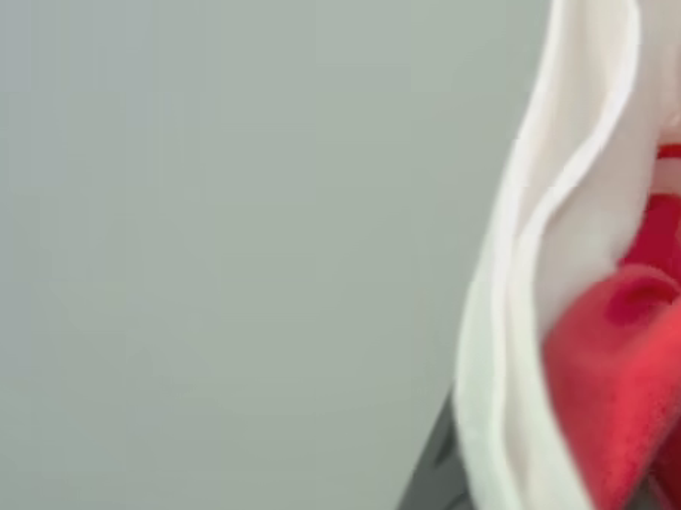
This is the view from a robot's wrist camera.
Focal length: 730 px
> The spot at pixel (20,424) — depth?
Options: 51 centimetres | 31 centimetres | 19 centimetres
51 centimetres
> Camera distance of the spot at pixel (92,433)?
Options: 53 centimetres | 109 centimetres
53 centimetres
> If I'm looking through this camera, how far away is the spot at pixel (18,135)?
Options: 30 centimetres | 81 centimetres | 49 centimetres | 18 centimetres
49 centimetres
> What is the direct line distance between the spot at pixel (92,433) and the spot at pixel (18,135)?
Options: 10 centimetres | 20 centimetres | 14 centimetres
20 centimetres
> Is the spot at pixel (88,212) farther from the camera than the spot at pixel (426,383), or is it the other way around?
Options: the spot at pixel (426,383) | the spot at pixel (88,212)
the spot at pixel (426,383)
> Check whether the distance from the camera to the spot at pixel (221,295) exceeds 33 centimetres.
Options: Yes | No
Yes
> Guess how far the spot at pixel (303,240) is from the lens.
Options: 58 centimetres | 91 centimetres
58 centimetres
